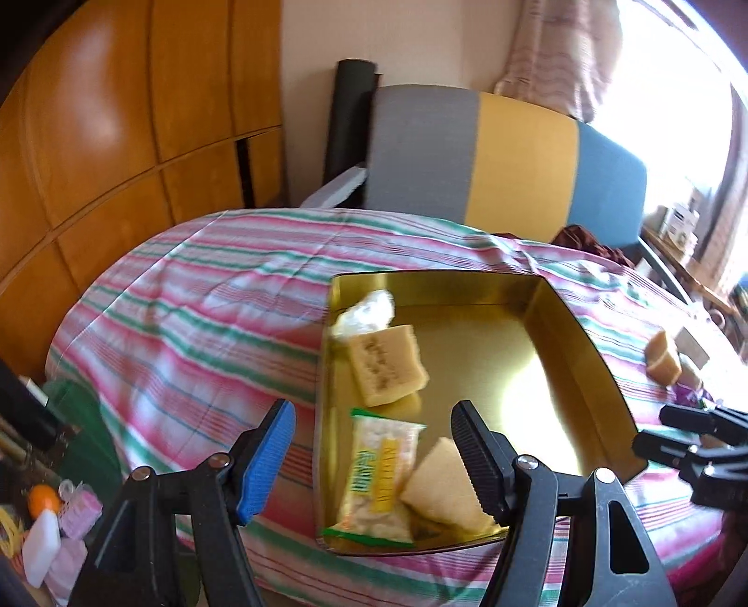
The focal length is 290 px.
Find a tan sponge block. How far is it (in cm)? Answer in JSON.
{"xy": [385, 359], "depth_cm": 25.0}
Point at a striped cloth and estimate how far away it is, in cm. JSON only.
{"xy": [204, 325], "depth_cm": 32.6}
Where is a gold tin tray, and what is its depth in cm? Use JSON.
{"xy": [499, 342], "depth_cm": 31.1}
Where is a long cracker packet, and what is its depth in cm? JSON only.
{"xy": [372, 515], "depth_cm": 15.9}
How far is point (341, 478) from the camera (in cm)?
20.0
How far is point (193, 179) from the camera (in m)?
0.708
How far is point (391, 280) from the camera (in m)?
0.326
